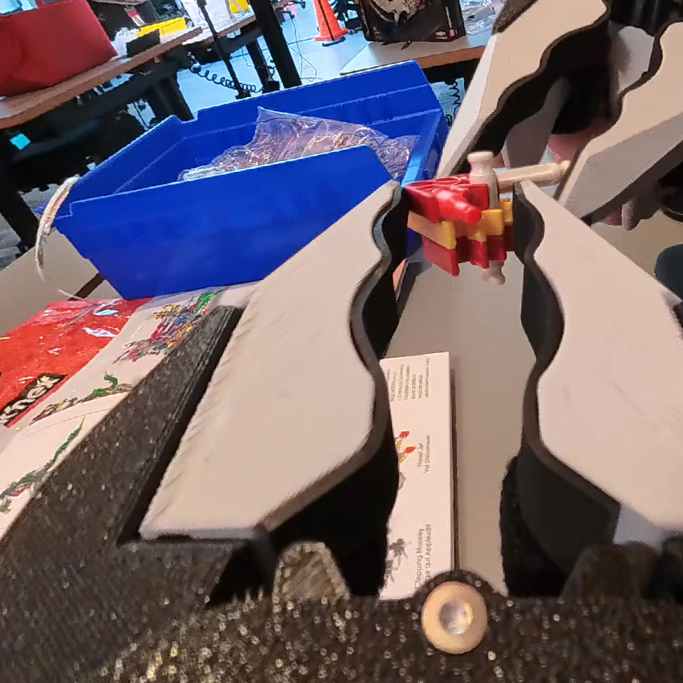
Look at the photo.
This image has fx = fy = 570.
camera to point 199,439 longer than camera to point 6,463?
[A] No
[B] Yes
[A] No
From the camera, how far is point 460,413?
[A] 0.657 m
[B] 0.150 m
[C] 1.373 m
[D] 0.314 m
[D] 0.314 m
From the camera's point of view, is point 261,361 or point 50,214 farther away?
[A] point 261,361
[B] point 50,214
[B] point 50,214
For this image, determine the depth of point 371,366.
[A] 0.085 m
[B] 0.142 m
[A] 0.085 m
Distance of point 537,43 from the lens?
[A] 0.330 m
[B] 0.163 m
[C] 0.080 m
[B] 0.163 m
I want to know how far point 371,366 is from point 460,413.
[A] 0.445 m
[B] 0.240 m
[C] 0.129 m
[D] 0.827 m
[B] 0.240 m
